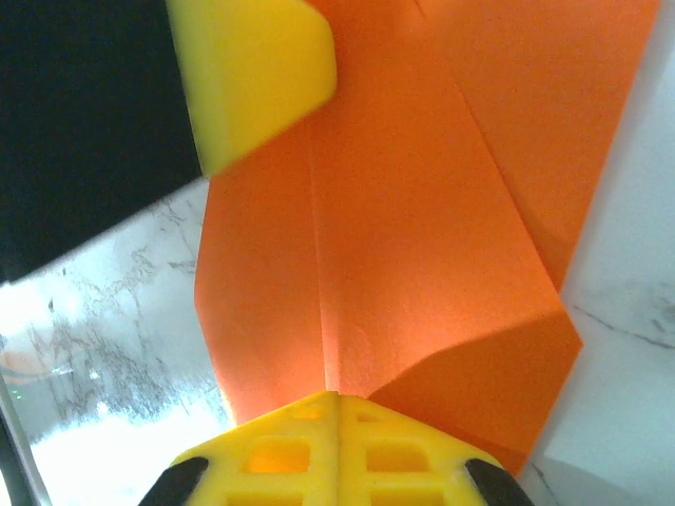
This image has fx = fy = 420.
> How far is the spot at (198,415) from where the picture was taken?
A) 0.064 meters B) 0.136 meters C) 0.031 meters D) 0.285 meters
B)
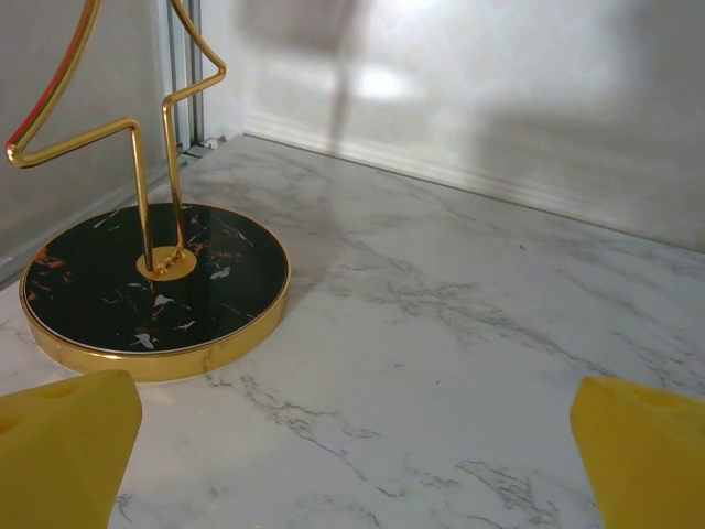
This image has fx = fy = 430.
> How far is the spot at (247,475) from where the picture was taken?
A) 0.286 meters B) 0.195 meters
B)
